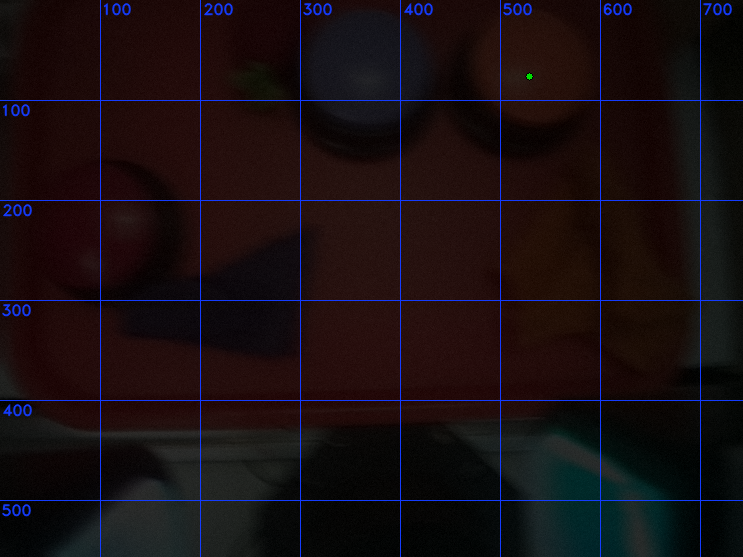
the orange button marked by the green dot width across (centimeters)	7.0
